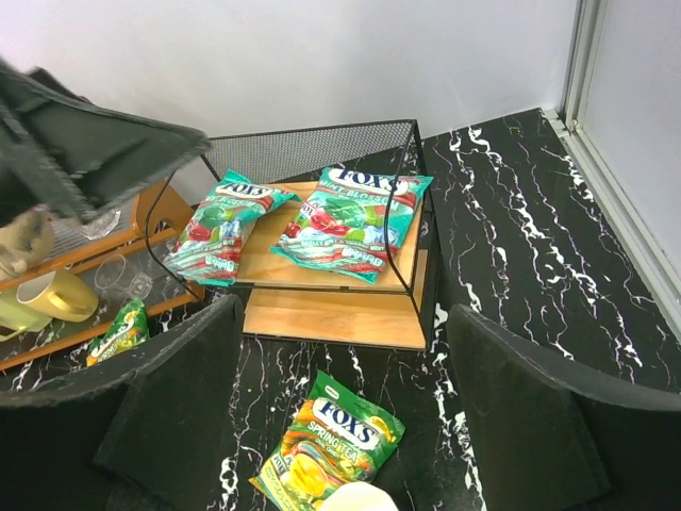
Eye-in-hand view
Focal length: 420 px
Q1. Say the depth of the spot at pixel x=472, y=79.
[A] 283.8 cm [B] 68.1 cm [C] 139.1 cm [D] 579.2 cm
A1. [B] 68.1 cm

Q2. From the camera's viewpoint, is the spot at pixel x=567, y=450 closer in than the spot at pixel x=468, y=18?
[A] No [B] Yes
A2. [B] Yes

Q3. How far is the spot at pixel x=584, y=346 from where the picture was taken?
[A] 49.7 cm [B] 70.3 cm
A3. [A] 49.7 cm

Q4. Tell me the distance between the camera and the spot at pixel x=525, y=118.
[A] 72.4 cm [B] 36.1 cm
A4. [A] 72.4 cm

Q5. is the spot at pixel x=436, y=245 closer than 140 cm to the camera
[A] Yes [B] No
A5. [A] Yes

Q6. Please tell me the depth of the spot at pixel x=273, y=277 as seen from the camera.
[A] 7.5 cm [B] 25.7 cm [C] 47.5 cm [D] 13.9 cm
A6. [C] 47.5 cm

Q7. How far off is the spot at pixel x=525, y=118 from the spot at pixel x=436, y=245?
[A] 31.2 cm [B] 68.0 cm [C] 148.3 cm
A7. [A] 31.2 cm

